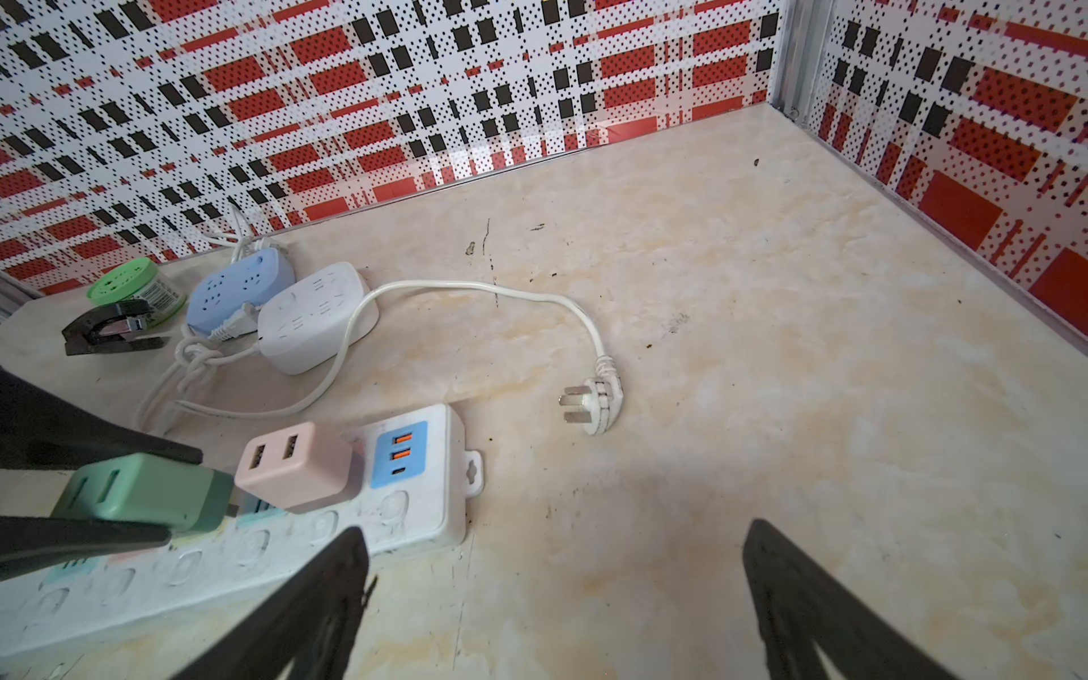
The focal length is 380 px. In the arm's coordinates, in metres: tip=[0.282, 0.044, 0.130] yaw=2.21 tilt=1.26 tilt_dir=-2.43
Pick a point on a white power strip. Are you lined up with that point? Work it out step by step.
White power strip: at (262, 556)
Where the gripper would land if lowered straight down: (603, 637)
Gap right in the image ~ -0.181 m
Gap up in the image ~ 0.036 m
Image right, in the arm's axes = (cos(yaw), sin(yaw)) = (cos(2.21), sin(2.21)) = (-0.597, 0.803)
Image up, in the arm's axes = (-sin(yaw), cos(yaw)) = (-0.803, -0.597)
Move = gap right * image right + gap up * image up = -0.181 * (-0.597, 0.803) + 0.036 * (-0.803, -0.597) = (0.079, -0.167) m
Goal = tip + move = (0.282, 0.044) + (0.079, -0.167) = (0.361, -0.123) m
Length of the move = sqrt(0.079**2 + (-0.167)**2) = 0.185 m
Lined up (within 0.02 m)? 0.185 >= 0.02, so no
